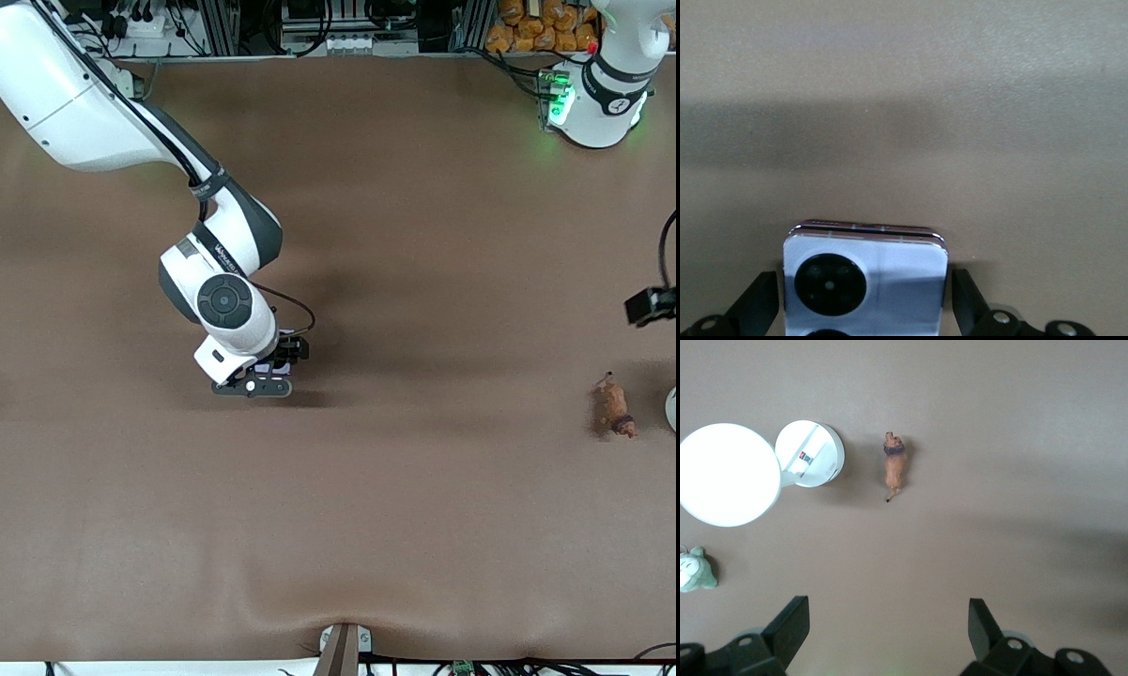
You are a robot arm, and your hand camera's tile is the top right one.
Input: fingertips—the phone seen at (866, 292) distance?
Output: ~35 mm
